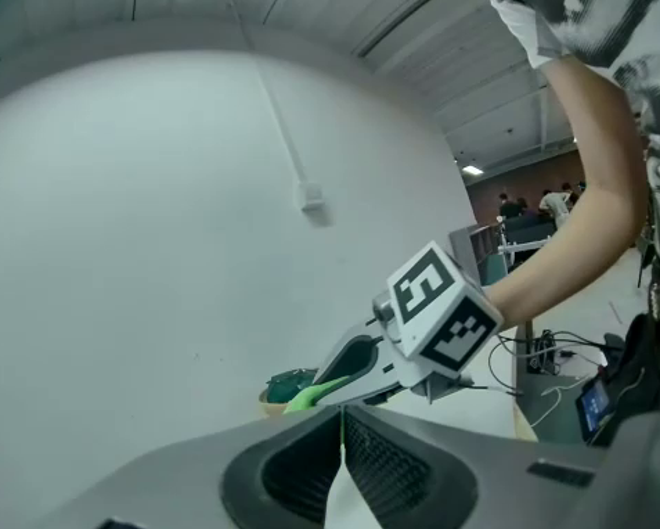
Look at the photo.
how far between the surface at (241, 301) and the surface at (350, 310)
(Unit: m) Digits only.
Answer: 0.410
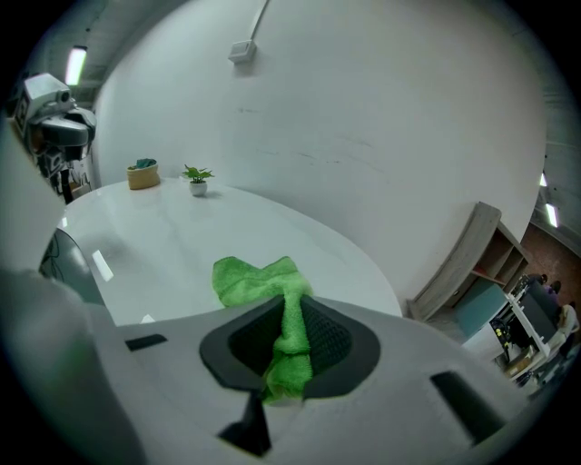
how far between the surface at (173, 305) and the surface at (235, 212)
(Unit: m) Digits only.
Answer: 0.276
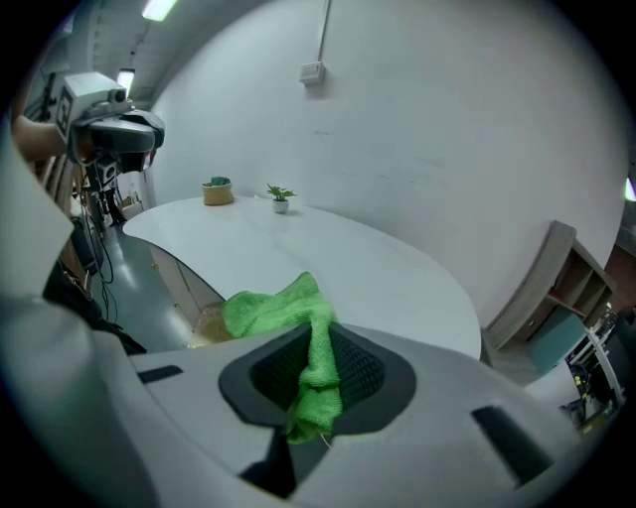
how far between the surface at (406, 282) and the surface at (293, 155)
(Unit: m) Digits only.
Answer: 0.653
